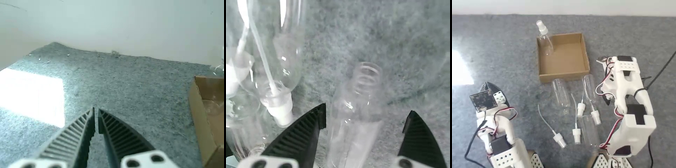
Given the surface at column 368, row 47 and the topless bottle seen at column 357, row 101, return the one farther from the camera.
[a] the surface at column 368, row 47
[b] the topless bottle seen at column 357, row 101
[b] the topless bottle seen at column 357, row 101
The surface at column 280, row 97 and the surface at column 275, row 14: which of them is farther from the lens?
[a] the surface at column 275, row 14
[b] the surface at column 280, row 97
[b] the surface at column 280, row 97
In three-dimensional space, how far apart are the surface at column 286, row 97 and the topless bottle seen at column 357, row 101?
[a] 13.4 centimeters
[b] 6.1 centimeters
[b] 6.1 centimeters
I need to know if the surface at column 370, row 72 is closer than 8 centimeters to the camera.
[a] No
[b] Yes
[a] No
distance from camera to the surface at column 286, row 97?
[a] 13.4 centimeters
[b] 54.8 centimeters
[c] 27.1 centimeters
[a] 13.4 centimeters
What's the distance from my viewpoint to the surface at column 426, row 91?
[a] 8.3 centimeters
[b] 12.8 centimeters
[b] 12.8 centimeters
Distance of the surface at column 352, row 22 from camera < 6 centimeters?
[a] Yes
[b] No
[b] No
